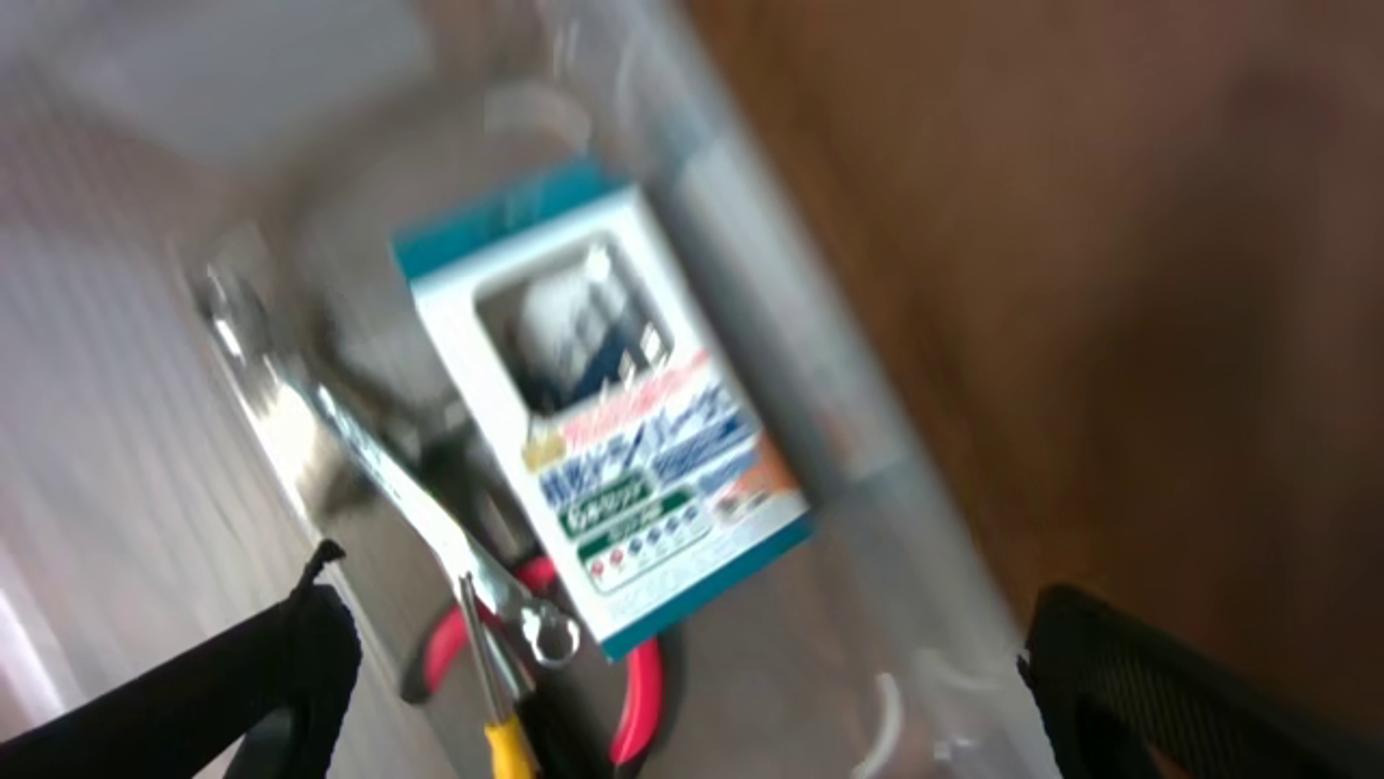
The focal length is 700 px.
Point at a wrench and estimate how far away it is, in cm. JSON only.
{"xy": [228, 301], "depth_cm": 24.3}
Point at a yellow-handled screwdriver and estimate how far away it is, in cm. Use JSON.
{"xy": [507, 738], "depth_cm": 22.0}
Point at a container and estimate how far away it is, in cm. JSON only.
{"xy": [271, 128], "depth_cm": 24.4}
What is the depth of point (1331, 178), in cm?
25.5
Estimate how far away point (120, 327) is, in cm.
24.2
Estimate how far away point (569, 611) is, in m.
0.23
